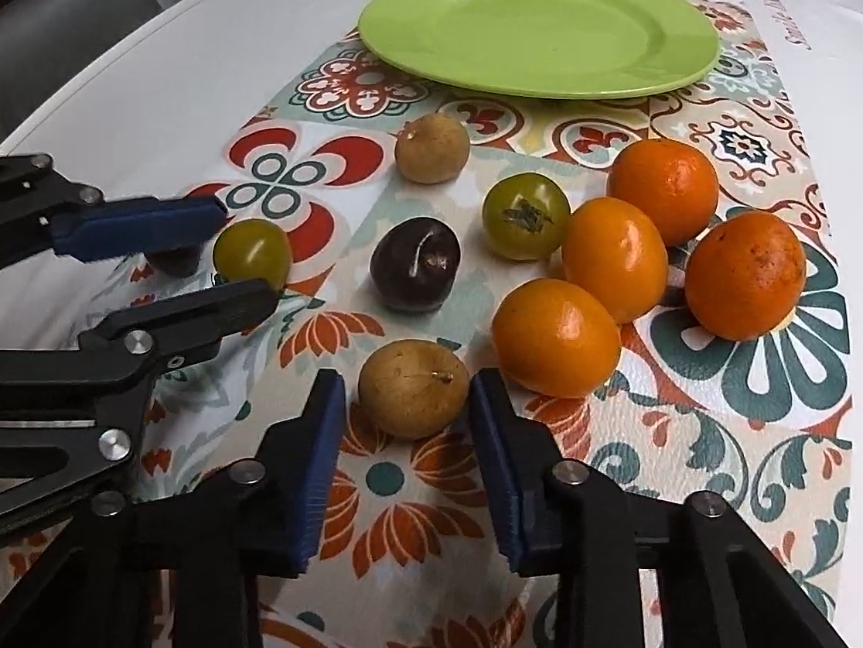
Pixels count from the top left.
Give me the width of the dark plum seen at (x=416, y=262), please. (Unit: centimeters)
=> Around 2.6 centimeters
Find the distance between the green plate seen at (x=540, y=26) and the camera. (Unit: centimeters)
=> Around 26.6 centimeters
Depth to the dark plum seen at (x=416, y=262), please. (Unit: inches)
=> Around 5.5 inches
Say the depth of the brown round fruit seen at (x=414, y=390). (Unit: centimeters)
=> Around 11.0 centimeters
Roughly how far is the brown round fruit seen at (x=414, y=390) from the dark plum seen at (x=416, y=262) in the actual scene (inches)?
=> Around 1.6 inches
